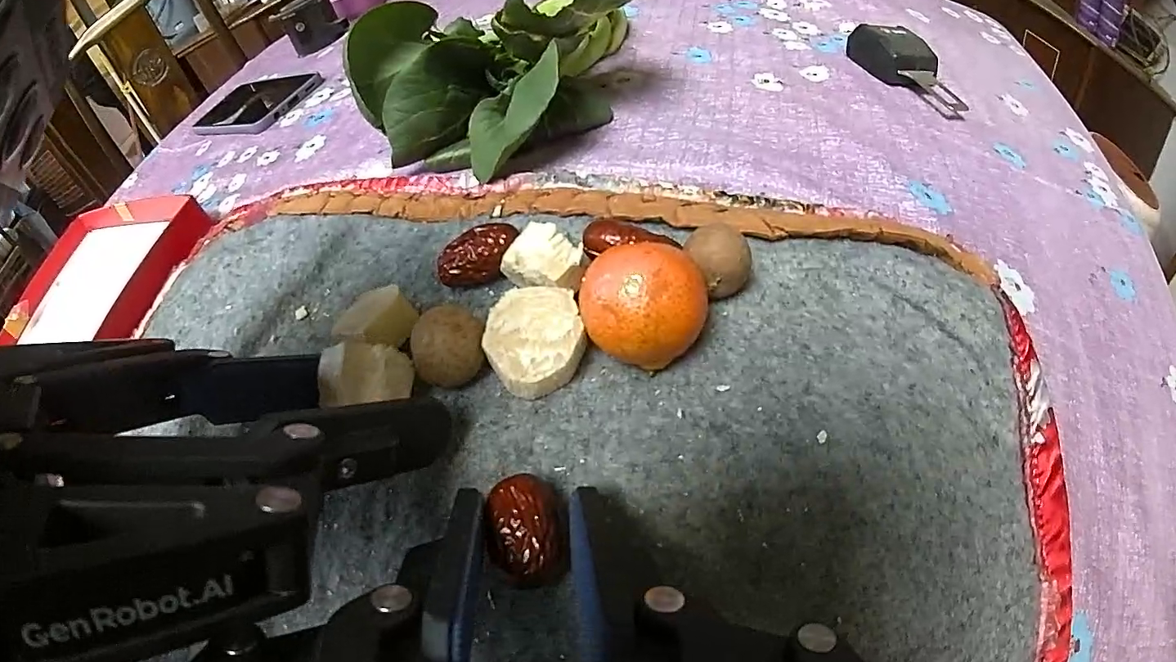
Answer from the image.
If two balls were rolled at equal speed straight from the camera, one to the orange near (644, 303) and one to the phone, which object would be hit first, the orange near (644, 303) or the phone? The orange
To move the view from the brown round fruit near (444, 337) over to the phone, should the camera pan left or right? Left
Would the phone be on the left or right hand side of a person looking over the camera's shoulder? Left
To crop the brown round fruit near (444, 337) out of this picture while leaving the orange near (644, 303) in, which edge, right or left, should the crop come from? Left
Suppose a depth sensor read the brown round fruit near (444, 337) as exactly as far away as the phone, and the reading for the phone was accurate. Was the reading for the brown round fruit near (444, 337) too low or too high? Too high
